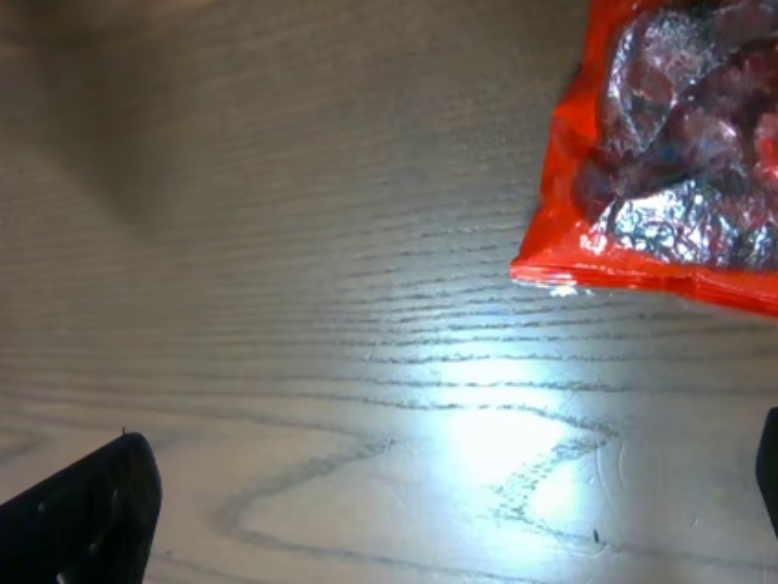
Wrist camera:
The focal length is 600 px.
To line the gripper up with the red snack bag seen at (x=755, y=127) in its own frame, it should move 3.1 inches to the right and 1.5 inches up.
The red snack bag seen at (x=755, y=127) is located 4.7 inches from the end effector's fingertips.
